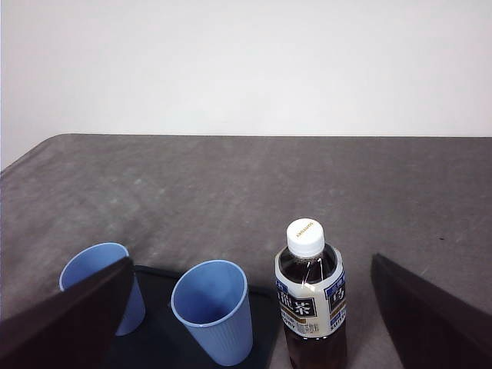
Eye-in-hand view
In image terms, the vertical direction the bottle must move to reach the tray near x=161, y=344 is down.
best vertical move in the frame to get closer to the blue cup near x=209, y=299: down
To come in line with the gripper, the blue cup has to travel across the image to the right.
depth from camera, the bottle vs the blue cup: closer
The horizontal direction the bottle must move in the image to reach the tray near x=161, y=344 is left.
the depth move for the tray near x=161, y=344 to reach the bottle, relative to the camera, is closer
